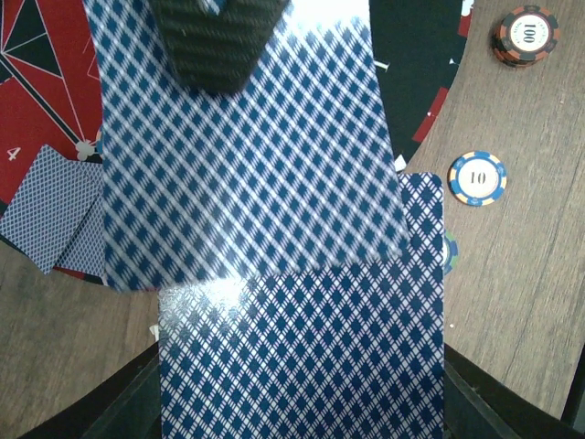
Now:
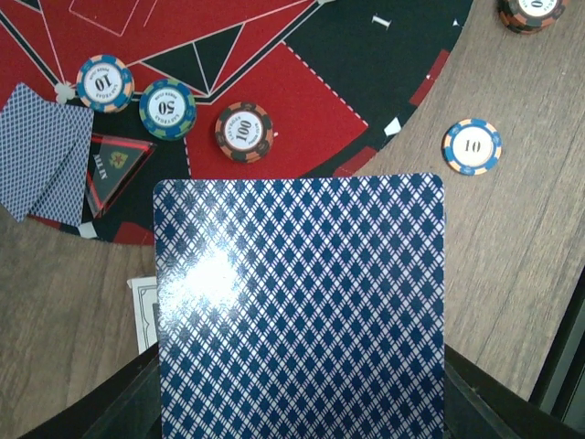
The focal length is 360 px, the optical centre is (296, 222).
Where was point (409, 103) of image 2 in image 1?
[413, 140]
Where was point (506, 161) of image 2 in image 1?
[513, 190]
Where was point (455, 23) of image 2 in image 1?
[451, 61]
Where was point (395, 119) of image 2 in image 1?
[400, 156]
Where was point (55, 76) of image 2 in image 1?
[76, 135]
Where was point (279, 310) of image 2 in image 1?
moved
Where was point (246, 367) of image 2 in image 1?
moved
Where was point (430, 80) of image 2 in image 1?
[431, 116]
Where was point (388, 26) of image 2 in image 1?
[386, 69]
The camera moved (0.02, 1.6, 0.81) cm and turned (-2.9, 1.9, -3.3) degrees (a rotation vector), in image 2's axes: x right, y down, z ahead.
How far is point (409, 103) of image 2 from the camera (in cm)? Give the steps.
In image 1: (413, 140)
Lens distortion: small
With the camera's turn undone = (413, 140) rotated by (2.9, -1.9, 3.3) degrees = (406, 128)
Disparity in y = 128 - 103 = 25 px
Pixels from centre = 128 - 222 = -94 px
Depth = (focal length * move down - pixels from centre * move ahead) / disparity = (360 * 1.6 - (-94) * 0.81) / 25 = (576 - (-76.14)) / 25 = 652.14 / 25 = 26.1 cm
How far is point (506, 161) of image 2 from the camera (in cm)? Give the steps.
In image 1: (513, 190)
Lens distortion: small
With the camera's turn undone = (513, 190) rotated by (2.9, -1.9, 3.3) degrees = (500, 184)
Disparity in y = 184 - 161 = 23 px
Pixels from centre = 184 - 222 = -38 px
Depth = (focal length * move down - pixels from centre * move ahead) / disparity = (360 * 1.6 - (-38) * 0.81) / 23 = (576 - (-30.78)) / 23 = 606.78 / 23 = 26.4 cm
